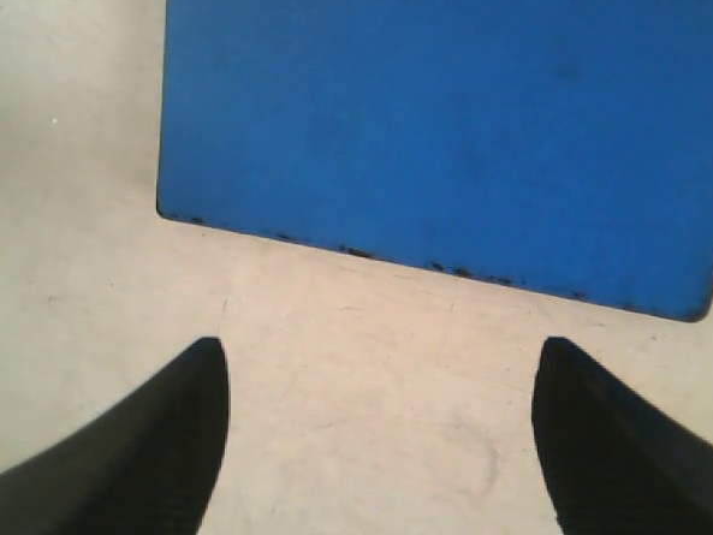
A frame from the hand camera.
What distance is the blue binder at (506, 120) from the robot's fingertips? 9.2cm.
